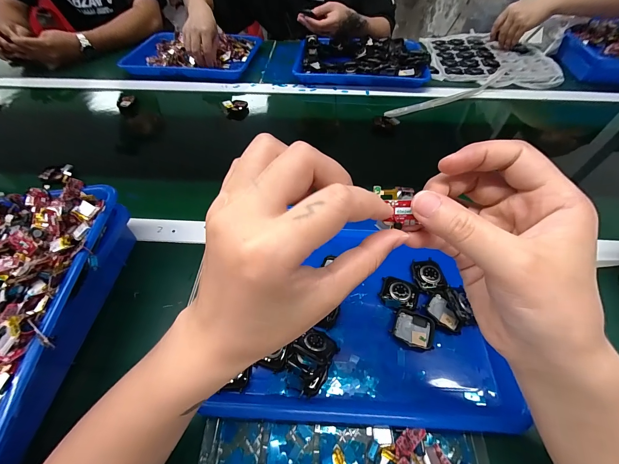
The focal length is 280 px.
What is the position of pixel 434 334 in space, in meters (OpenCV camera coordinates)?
(0.139, 0.113, 0.311)

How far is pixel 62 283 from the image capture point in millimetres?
268

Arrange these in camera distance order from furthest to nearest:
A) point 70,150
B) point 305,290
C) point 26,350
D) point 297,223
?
point 70,150 → point 26,350 → point 305,290 → point 297,223

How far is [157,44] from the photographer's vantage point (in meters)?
0.845

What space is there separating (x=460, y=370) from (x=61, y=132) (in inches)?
54.20

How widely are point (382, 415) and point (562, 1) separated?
953 mm

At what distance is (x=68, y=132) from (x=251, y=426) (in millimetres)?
1273

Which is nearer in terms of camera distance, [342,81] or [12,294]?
[12,294]

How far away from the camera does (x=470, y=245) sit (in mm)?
134

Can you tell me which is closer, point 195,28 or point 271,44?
point 195,28

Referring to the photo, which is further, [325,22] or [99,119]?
[99,119]

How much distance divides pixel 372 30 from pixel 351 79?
268 mm

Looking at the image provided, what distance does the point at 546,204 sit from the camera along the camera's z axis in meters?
0.144

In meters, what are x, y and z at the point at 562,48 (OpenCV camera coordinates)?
(0.674, -0.487, 0.744)

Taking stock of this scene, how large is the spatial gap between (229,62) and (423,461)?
0.915 m

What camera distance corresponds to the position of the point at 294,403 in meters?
0.279

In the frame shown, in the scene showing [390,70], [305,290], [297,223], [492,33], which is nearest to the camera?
[297,223]

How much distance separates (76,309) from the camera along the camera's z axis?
0.298m

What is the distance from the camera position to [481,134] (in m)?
2.054

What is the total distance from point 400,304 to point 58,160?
1.289 meters

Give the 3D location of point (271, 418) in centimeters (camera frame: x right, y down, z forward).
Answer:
(-3.7, 18.4, 27.7)

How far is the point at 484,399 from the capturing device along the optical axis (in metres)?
0.281

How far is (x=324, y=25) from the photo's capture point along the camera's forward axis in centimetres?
70.8
